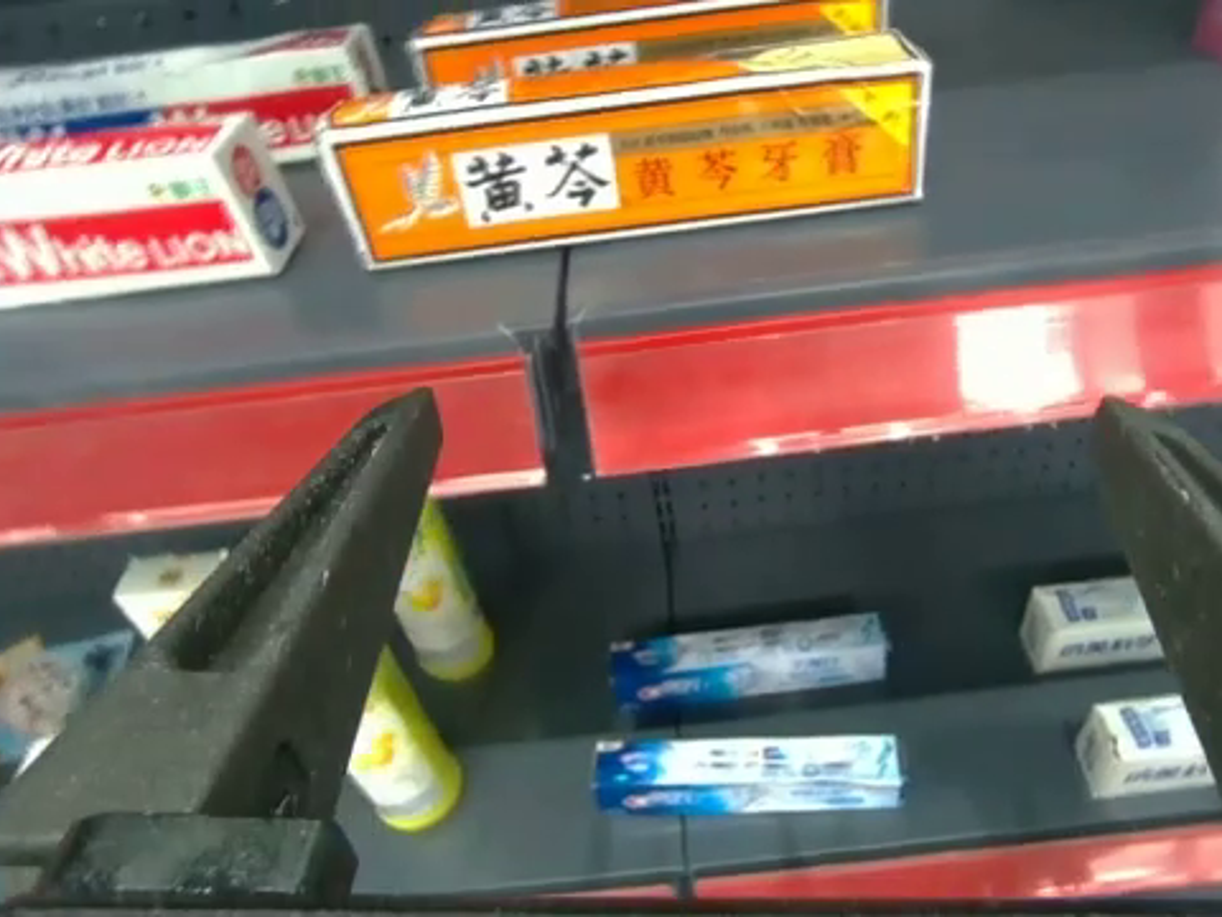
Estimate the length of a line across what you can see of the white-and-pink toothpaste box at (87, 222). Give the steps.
True size ≈ 5.1 cm
Edges: (77, 139), (96, 296)
Apparent size = √((96 − 77)² + (296 − 139)²) = 158 px
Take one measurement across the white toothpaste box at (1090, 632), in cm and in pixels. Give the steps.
True size ≈ 6.1 cm
Edges: (1084, 581), (1094, 665)
Apparent size = √((1094 − 1084)² + (665 − 581)²) = 85 px
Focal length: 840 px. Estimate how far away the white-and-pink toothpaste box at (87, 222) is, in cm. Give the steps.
Distance = focal length × true size / apparent size = 840 × 5.1 / 158 = 27.1 cm
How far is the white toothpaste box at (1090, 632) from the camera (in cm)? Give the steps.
Distance = focal length × true size / apparent size = 840 × 6.1 / 85 = 60.3 cm
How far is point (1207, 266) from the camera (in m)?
0.24
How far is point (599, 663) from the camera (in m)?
0.66
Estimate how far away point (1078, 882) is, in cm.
52.8
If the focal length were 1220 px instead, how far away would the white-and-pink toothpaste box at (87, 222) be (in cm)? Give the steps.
Distance = focal length × true size / apparent size = 1220 × 5.1 / 158 = 39.4 cm
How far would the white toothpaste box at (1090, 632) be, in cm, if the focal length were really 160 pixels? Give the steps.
Distance = focal length × true size / apparent size = 160 × 6.1 / 85 = 11.5 cm
